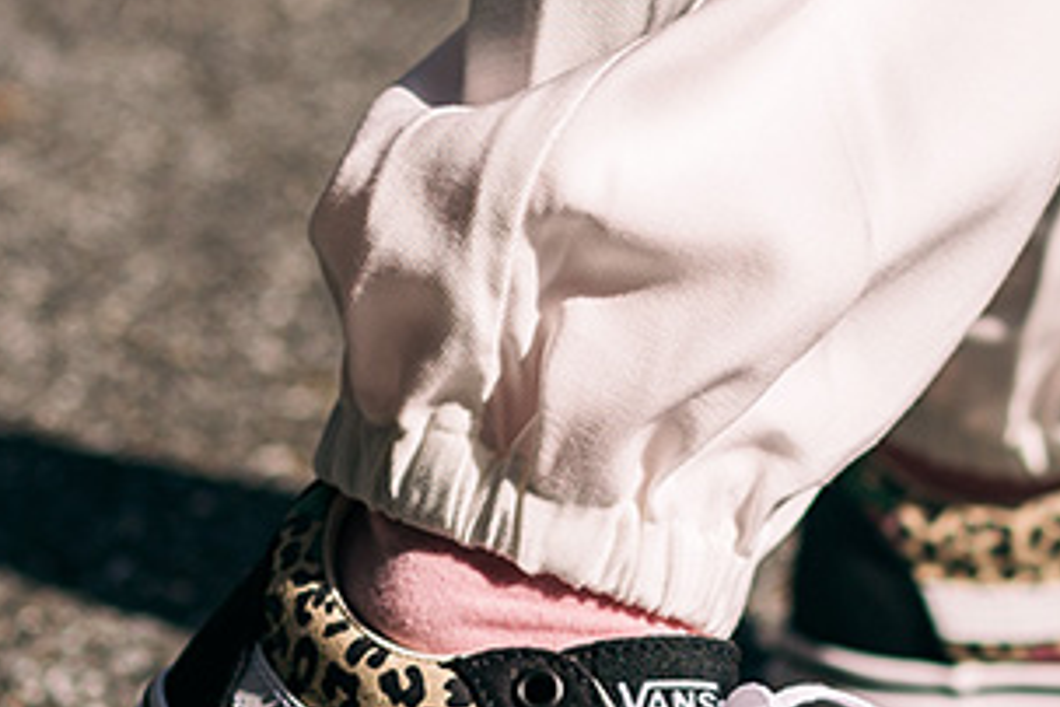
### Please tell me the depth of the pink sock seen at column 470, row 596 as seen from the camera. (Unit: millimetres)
about 1064 millimetres

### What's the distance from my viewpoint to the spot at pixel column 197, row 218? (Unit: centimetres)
about 175 centimetres

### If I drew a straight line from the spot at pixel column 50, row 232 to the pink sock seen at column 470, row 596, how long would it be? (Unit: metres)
about 0.70 metres

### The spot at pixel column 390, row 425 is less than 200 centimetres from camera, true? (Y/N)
Y

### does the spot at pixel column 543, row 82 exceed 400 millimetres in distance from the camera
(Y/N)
Y

